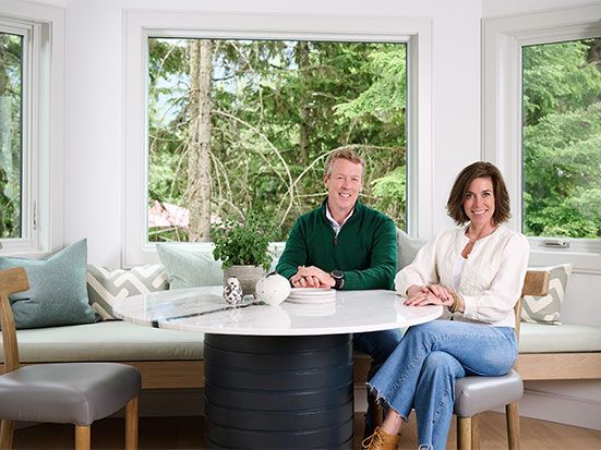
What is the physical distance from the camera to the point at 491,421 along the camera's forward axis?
4.24 metres

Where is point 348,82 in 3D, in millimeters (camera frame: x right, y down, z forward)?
(288, -857, 4748)

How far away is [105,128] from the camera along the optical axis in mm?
4364

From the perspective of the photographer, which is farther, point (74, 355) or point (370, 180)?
point (370, 180)

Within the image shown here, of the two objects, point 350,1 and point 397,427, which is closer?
point 397,427

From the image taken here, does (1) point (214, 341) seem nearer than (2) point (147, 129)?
Yes

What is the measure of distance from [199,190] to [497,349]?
7.41 feet

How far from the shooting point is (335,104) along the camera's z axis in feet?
15.6

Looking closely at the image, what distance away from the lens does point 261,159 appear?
4.73m

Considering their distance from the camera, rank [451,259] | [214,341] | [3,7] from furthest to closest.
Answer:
[3,7]
[451,259]
[214,341]

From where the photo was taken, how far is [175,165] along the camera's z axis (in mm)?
4648

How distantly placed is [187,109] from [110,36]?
60cm

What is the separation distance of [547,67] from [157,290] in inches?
99.8

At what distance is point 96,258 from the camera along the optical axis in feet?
14.3

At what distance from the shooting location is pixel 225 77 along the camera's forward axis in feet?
15.4

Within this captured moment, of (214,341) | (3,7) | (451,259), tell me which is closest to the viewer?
(214,341)

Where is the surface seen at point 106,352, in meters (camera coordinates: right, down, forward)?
(-0.89, 0.59, 3.64)

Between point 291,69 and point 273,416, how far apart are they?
2607mm

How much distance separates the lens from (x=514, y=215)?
462 centimetres

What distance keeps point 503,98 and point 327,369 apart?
2.48 metres

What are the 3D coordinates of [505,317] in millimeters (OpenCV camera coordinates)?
(805, 364, 3109)

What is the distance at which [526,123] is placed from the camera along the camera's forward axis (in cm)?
460

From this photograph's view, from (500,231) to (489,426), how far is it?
1373 mm
